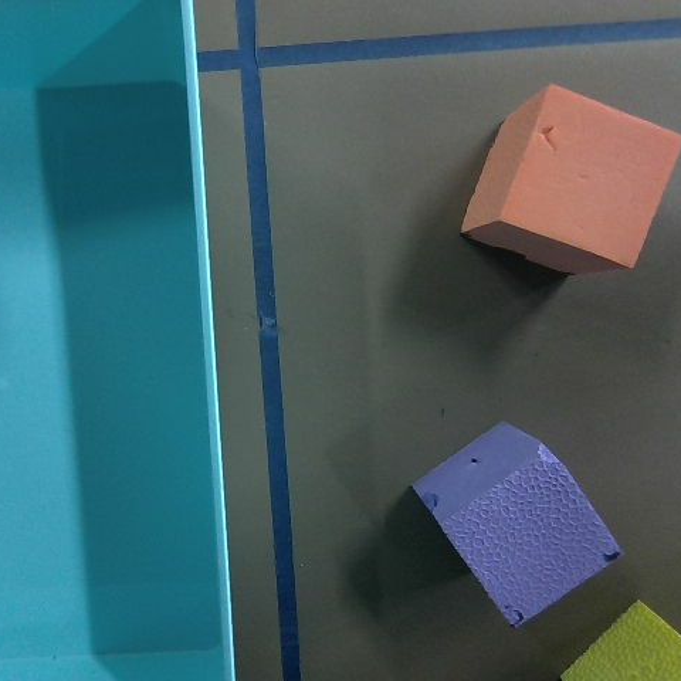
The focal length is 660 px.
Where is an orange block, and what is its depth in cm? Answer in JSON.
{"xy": [576, 169], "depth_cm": 28.1}
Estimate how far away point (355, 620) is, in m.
0.359
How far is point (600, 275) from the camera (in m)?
0.341
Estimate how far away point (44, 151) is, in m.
0.337
